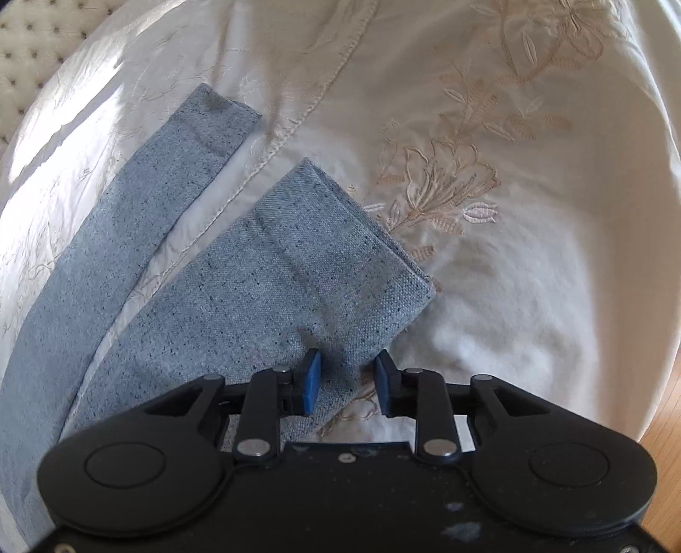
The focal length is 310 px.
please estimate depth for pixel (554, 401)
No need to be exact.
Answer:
~13 centimeters
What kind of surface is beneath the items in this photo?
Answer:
A cream embroidered bedspread
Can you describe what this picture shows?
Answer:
A black gripper with blue-lined fingertips is over a speckled blue-grey piece of fabric or clothing lying on a cream bedspread with embroidered flowers.
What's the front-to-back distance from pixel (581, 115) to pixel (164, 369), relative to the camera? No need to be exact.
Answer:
~5 centimeters
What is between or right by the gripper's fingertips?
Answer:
Speckled blue-grey fabric
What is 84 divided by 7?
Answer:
12
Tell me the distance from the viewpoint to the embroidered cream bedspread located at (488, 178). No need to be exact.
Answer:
~16 centimeters
